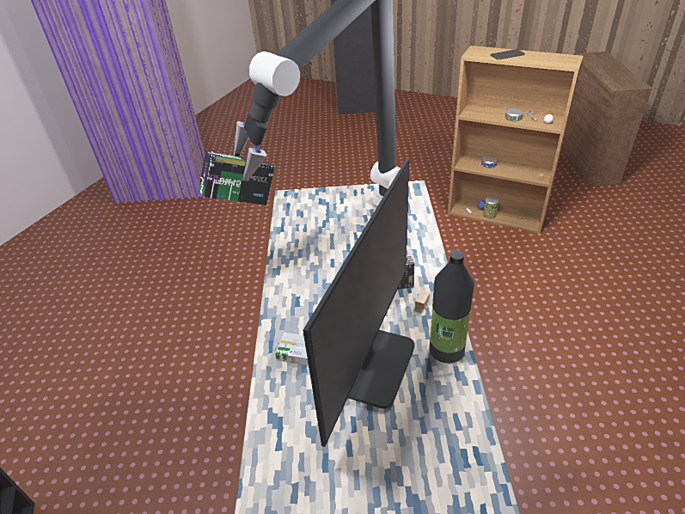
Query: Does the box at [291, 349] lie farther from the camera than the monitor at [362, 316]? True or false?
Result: true
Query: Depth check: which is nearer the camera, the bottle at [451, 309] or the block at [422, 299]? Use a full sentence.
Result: For the bottle at [451, 309] versus the block at [422, 299], closer to the camera is the bottle.
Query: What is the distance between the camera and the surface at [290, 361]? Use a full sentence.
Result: The range from the camera to the surface at [290, 361] is 4.2 ft.
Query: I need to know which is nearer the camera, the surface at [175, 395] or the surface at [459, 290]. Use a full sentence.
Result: Measured from the camera, the closer of the surface at [175, 395] and the surface at [459, 290] is the surface at [459, 290].
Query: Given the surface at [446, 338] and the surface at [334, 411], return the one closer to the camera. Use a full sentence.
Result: Out of the surface at [446, 338] and the surface at [334, 411], closest to the camera is the surface at [334, 411].
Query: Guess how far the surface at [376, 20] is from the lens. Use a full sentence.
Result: The surface at [376, 20] has a depth from the camera of 4.6 ft.
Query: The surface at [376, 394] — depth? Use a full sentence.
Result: In this image, the depth of the surface at [376, 394] is roughly 3.9 ft.
